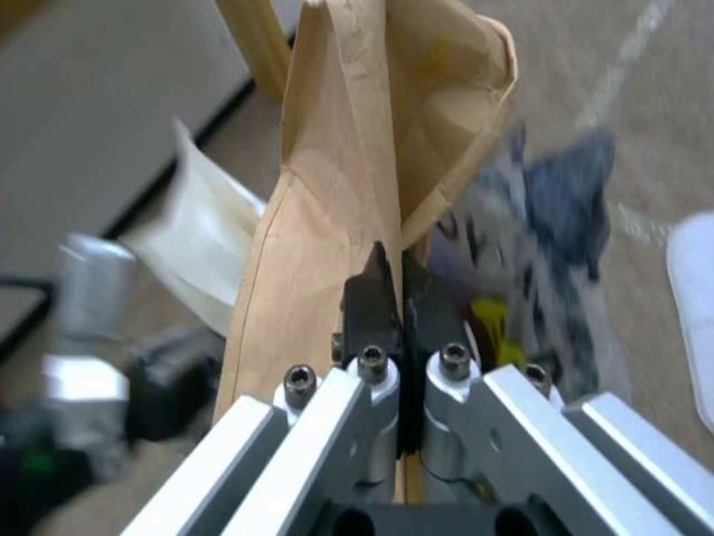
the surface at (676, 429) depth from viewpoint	45.5 cm
